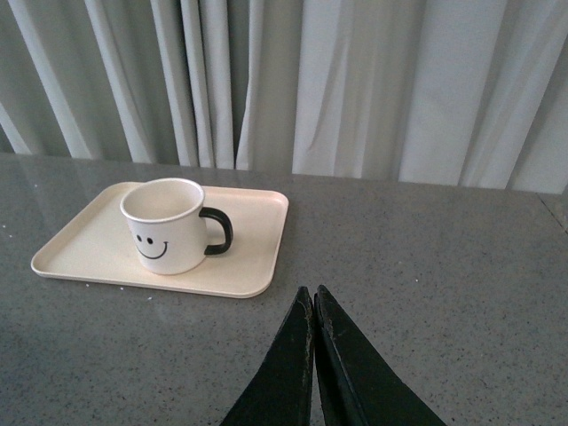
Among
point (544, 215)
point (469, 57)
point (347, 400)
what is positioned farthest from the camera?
point (544, 215)

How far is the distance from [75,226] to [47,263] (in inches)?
2.96

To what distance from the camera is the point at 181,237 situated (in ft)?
1.312

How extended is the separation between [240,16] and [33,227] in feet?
1.450

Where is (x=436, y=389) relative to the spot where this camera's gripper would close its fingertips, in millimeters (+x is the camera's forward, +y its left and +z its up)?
(212, -128, -131)

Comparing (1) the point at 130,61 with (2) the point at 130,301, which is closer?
(2) the point at 130,301

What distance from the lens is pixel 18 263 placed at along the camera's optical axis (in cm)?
45.6

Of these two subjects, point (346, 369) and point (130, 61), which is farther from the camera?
point (130, 61)

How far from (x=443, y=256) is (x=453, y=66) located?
26.5cm

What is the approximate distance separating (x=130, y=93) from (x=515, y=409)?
0.687 metres

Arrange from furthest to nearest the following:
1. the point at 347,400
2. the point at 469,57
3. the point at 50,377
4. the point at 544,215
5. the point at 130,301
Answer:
the point at 544,215 → the point at 469,57 → the point at 130,301 → the point at 50,377 → the point at 347,400

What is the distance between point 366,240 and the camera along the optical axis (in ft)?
1.614

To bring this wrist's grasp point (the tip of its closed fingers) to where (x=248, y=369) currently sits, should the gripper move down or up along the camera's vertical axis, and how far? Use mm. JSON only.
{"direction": "down", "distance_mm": 120}

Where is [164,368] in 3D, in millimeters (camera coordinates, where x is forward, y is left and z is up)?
(330, 113, -143)

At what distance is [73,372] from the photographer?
1.074ft

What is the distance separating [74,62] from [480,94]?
67.9cm

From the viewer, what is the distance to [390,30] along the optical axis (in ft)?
1.640

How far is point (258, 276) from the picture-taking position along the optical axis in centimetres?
43.3

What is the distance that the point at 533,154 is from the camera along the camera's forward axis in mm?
565

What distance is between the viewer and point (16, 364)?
1.099ft

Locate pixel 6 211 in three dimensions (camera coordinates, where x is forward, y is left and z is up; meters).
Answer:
(0.559, 0.444, 0.009)

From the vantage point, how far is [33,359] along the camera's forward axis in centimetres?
33.9

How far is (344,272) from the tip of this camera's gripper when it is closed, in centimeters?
34.8

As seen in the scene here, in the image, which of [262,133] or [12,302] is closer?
[12,302]

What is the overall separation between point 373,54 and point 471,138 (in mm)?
210

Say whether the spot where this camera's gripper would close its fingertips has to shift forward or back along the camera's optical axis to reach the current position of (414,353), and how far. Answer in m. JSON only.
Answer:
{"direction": "forward", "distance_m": 0.242}

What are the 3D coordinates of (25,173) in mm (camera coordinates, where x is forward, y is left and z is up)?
(672, 498, 84)
